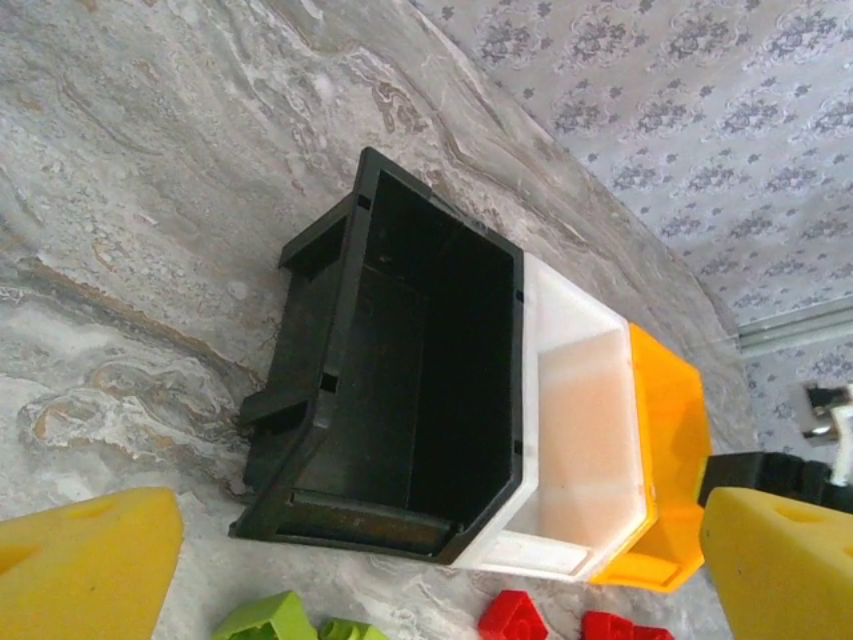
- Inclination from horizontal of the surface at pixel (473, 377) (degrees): 89 deg
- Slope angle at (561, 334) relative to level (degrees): 90 deg
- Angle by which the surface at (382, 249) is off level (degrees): 89 deg
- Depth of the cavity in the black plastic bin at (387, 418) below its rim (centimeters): 7.7 cm
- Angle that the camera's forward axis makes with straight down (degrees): 46 deg
